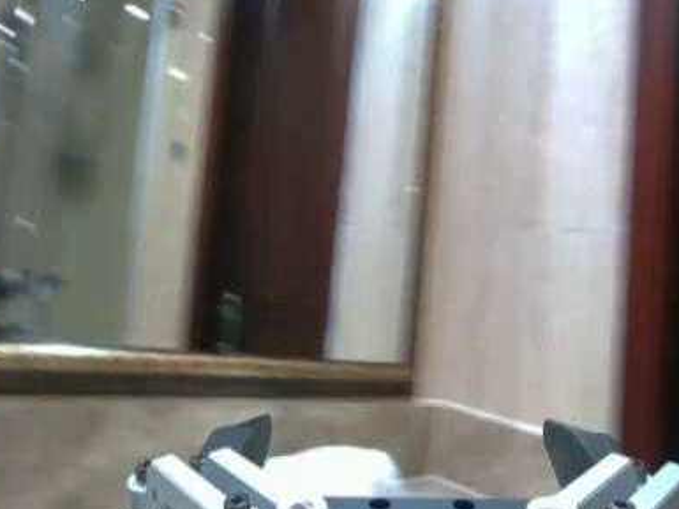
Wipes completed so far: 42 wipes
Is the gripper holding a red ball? No, there is no red ball in the gripper.
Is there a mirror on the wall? Yes, a large framed one.
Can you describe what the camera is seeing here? The view is blurry and shows a large framed mirror on a wall, with pale wall panels and a dark reddish-brown vertical strip to the right. The mirror reflects a dark brown panel and some bright lights. The gripper's two grey-tipped fingers reach in along the bottom, with something white between them.
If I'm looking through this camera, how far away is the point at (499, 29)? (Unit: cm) ~114.2 cm
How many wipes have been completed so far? So far, 42 wipes have been completed.
